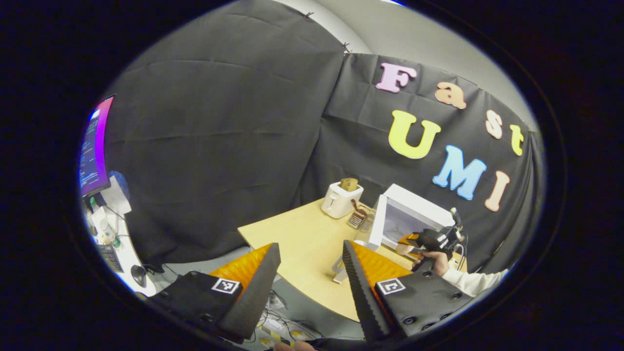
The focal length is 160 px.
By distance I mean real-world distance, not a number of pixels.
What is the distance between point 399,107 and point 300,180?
1.026 meters

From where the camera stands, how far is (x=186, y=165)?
56.0 centimetres

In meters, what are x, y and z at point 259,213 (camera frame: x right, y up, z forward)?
(-0.398, -0.297, 1.075)

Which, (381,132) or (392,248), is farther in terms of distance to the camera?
(381,132)

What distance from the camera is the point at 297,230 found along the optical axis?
2.051 ft

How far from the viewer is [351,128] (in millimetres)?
1065

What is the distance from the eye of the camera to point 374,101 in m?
0.955

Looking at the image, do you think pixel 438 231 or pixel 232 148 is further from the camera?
pixel 232 148

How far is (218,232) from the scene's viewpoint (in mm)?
851

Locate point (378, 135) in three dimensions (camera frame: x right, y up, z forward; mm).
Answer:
(457, 344, 984)

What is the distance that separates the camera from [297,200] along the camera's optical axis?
4.439 feet

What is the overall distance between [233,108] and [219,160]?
30.5 cm

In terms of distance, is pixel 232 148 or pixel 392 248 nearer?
pixel 392 248

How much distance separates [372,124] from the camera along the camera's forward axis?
997mm

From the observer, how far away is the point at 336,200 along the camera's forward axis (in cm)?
76.5

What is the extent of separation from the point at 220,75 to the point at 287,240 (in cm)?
88.2

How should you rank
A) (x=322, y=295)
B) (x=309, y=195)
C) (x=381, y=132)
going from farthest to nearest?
(x=309, y=195) > (x=381, y=132) > (x=322, y=295)

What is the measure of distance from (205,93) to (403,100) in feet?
3.982

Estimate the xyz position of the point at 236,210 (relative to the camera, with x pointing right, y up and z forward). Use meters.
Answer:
(-0.500, -0.240, 0.907)

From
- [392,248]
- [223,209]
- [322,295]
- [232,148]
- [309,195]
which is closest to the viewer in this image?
[322,295]

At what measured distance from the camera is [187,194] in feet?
2.012

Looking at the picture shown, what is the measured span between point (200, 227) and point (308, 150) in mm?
992

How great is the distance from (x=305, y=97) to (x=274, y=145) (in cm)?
41.7
